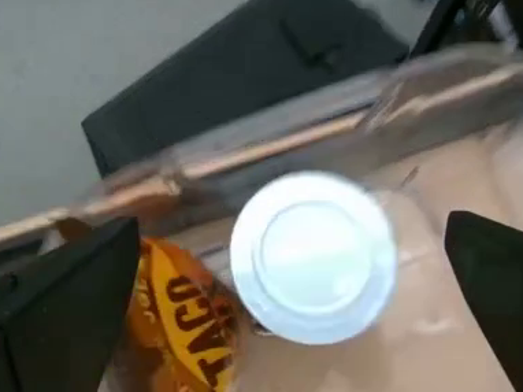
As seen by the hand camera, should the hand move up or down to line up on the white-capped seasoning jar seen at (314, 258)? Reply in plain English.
Aiming the end effector at the white-capped seasoning jar seen at (314, 258) requires, in the camera image, a move down.

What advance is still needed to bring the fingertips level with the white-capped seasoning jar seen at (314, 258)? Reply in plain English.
The forward offset of the white-capped seasoning jar seen at (314, 258) from the gripper's fingertips along the tool axis is 0.3 inches.

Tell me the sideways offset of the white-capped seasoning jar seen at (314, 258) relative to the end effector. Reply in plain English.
The arm's lateral step to align the jaws with the white-capped seasoning jar seen at (314, 258) is 0.3 inches right.

